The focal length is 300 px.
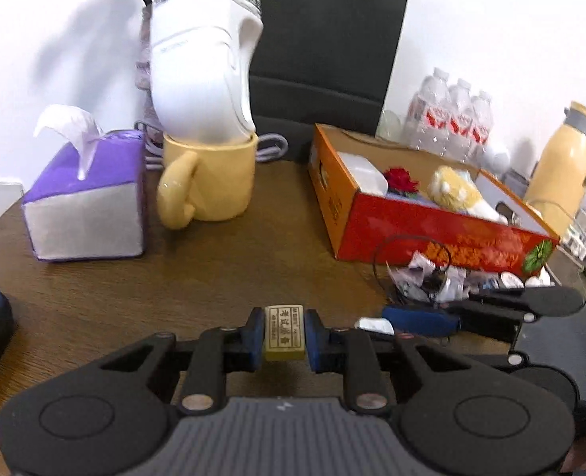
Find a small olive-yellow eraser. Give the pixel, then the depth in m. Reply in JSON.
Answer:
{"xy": [285, 332], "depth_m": 0.131}

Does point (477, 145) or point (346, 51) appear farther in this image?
point (477, 145)

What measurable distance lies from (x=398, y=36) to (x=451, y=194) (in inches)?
9.96

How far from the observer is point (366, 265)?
270 mm

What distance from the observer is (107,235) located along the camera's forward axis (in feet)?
0.637

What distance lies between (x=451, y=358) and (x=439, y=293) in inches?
6.65

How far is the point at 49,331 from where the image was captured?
0.141 m

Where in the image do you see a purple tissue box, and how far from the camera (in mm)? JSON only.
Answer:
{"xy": [84, 203], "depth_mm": 171}

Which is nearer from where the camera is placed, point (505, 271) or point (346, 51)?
point (505, 271)

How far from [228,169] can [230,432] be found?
23.4 centimetres

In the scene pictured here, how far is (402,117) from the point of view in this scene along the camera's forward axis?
1.778ft

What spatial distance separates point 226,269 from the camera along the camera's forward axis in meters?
0.230

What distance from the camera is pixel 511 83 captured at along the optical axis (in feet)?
1.583

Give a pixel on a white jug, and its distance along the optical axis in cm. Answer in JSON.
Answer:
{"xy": [204, 68], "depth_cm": 19.3}

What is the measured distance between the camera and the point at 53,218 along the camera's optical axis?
165 millimetres

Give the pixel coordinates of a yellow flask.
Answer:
[565,163]

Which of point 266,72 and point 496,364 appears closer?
point 496,364

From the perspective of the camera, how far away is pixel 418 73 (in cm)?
49.0

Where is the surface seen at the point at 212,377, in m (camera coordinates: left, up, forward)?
(0.020, -0.036, 0.068)

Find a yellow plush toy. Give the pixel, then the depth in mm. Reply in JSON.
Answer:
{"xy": [456, 191], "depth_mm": 346}

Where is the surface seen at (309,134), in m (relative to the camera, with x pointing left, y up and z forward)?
(-0.026, 0.161, 0.443)

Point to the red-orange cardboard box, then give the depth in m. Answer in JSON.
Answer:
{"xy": [426, 231], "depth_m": 0.250}

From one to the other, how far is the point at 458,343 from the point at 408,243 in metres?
0.102
